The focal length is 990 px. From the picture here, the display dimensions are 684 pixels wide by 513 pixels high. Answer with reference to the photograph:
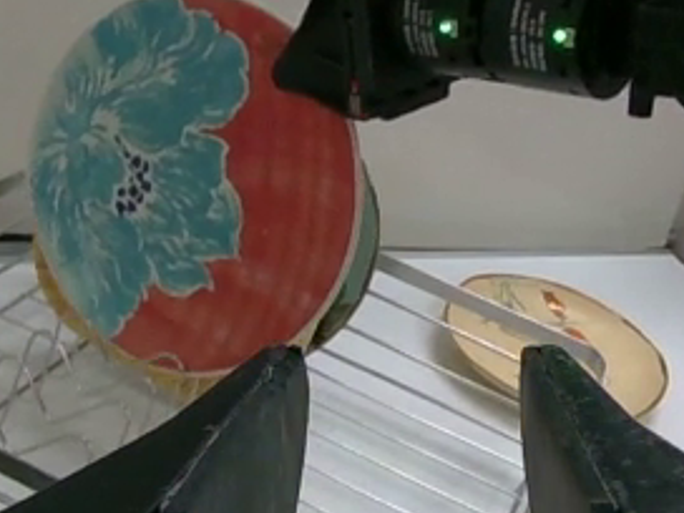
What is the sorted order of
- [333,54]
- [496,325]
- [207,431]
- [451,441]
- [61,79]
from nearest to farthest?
[207,431] < [333,54] < [61,79] < [451,441] < [496,325]

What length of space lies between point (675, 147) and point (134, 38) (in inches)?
27.77

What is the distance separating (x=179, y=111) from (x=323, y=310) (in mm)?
133

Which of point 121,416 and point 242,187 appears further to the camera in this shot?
point 121,416

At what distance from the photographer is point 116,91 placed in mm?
559

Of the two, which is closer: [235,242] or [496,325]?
[235,242]

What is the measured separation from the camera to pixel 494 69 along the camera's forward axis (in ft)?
1.338

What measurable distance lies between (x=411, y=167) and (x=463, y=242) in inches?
4.87

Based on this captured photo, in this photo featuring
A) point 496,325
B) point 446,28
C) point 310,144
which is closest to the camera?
point 446,28

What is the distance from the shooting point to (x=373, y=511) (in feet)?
2.055

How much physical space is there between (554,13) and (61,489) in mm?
328

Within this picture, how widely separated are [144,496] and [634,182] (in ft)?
3.423

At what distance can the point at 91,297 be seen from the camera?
22.89 inches

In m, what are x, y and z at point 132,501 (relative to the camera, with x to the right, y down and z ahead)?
(-0.018, 0.021, 0.088)

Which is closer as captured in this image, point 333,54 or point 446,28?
point 446,28

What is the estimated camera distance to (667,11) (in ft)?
1.210

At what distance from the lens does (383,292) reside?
86.7 cm

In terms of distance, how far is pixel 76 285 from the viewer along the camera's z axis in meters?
0.584

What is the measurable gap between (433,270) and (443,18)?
55.3 centimetres

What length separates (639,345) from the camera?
2.798 feet

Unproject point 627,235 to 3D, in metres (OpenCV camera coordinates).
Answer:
(0.331, -0.025, 1.112)

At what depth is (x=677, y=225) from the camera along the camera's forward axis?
1143 millimetres

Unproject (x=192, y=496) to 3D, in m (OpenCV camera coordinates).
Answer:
(-0.013, 0.021, 0.088)
